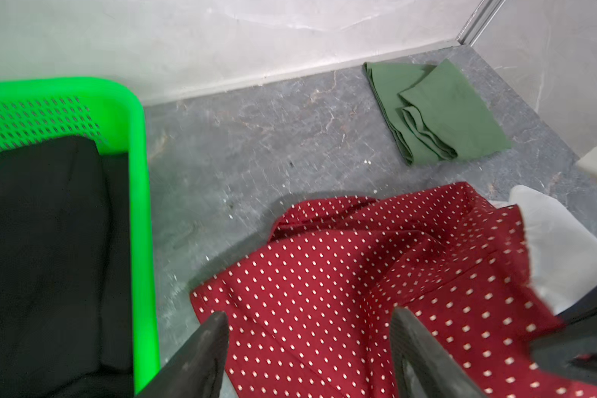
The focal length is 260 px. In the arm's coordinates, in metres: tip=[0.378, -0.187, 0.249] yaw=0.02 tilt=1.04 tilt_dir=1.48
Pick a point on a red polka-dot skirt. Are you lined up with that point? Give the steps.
Red polka-dot skirt: pixel (428, 252)
Where the gripper would land if it went straight down: (275, 345)
Error right in the image ≈ 0.171 m
Error up in the image ≈ 0.086 m
Image right, in the arm's axes = (cos(yaw), sin(yaw)) = (cos(0.02), sin(0.02)) = (1.000, 0.020)
Image up, in the arm's axes = (-sin(yaw), cos(yaw)) = (-0.020, 1.000)
Move = error right × image right + error up × image up = 0.171 × (1.000, 0.020) + 0.086 × (-0.020, 1.000) = (0.169, 0.089) m
New position = tip + move = (0.378, -0.187) + (0.169, 0.089) = (0.547, -0.098) m
Length of the move = √(0.169² + 0.089²) = 0.191 m
Lined up (within 0.02 m)? 0.191 ≥ 0.02, so no
